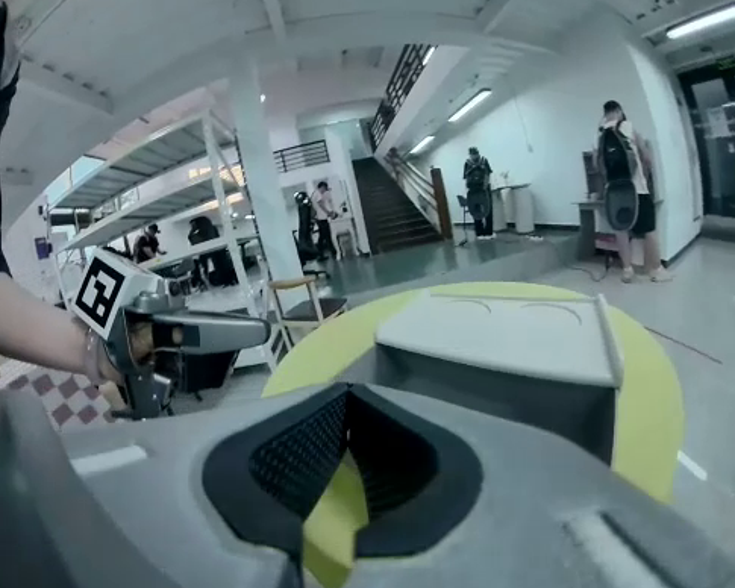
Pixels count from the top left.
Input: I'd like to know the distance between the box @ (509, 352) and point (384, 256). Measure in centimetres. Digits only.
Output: 343.9
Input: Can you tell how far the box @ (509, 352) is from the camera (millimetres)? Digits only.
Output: 191
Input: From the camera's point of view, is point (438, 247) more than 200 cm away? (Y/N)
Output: Y
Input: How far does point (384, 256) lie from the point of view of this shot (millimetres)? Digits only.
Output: 3567
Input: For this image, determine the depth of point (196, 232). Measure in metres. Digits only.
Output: 2.204
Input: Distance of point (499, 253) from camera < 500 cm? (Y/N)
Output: Y
